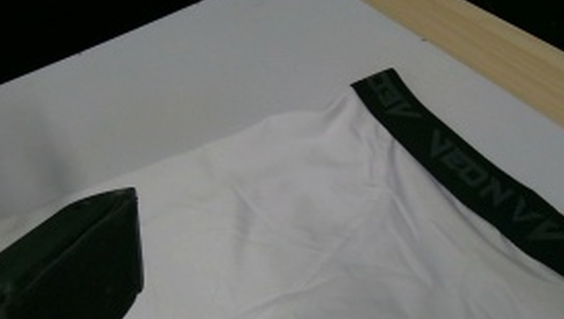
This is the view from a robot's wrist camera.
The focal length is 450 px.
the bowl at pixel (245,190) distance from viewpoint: no bowl visible
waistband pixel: (476,169)
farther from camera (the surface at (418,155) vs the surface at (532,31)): the surface at (532,31)
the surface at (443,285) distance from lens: 0.231 metres
